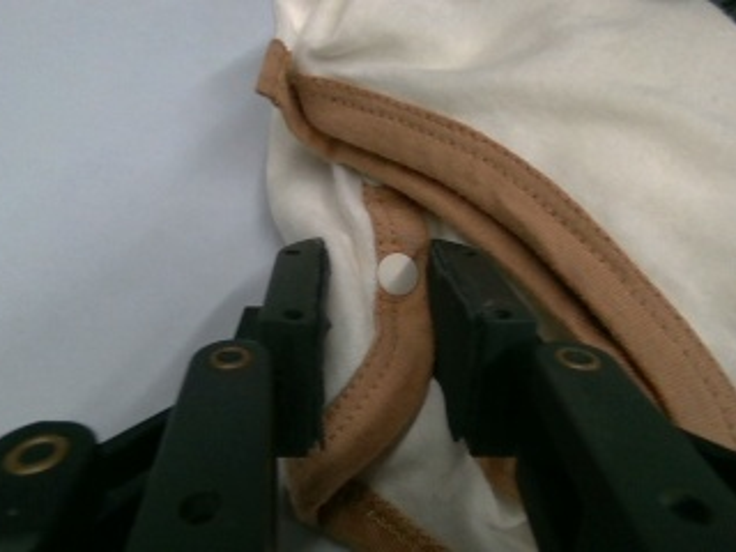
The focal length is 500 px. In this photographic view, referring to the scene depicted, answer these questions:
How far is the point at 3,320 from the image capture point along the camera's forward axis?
9.5 cm

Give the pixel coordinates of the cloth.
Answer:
(603,139)

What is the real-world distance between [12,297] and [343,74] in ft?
0.271

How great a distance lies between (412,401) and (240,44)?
118mm

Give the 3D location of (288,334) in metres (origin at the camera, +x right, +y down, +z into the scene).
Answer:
(-0.012, 0.009, 0.072)

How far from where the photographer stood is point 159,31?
0.465 ft

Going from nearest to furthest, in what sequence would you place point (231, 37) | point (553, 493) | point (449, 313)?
point (553, 493) < point (449, 313) < point (231, 37)

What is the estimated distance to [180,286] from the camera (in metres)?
0.108

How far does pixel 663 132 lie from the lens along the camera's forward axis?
99 millimetres

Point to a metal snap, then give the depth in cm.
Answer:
(399, 274), 9.8 cm

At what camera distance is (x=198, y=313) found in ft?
0.350

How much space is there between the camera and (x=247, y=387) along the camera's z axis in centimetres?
6.2

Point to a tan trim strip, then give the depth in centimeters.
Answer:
(396, 346), 9.1 centimeters

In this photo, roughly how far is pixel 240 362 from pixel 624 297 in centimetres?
6.4

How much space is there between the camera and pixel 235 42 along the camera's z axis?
14.7 centimetres

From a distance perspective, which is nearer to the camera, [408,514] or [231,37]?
[408,514]

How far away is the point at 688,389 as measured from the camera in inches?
3.27

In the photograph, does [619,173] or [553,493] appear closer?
[553,493]

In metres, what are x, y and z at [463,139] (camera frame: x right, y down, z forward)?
(0.018, -0.026, 0.095)

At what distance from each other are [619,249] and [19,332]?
4.47 inches
